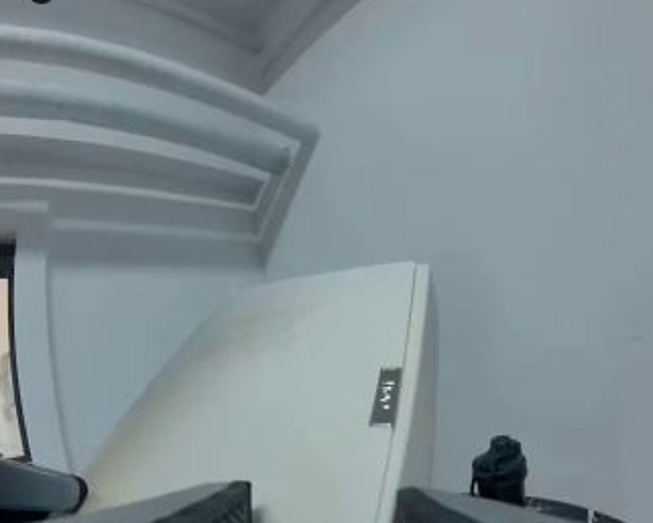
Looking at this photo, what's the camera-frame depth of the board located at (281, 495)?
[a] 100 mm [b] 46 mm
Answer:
[a]
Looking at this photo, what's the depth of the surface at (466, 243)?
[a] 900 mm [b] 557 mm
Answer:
[a]
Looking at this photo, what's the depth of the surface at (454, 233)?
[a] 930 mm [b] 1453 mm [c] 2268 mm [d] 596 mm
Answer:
[a]
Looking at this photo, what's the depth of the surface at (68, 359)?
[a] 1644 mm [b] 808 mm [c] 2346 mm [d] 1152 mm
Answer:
[b]
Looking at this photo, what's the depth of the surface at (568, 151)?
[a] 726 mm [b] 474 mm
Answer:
[a]
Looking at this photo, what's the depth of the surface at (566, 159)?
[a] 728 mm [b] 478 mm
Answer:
[a]
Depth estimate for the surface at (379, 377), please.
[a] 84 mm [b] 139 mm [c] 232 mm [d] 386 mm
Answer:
[b]
